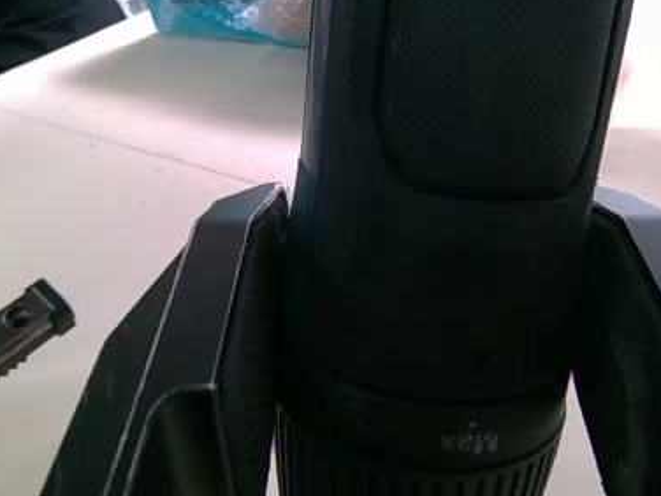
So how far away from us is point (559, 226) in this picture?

Close to 72 millimetres.

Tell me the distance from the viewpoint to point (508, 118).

66 millimetres, roughly.

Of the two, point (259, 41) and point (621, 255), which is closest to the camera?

Pretty sure it's point (621, 255).

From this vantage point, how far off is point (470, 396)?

77 millimetres or so.

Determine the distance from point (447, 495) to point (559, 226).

Roughly 34 millimetres.

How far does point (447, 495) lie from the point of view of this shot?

About 82 millimetres from the camera.

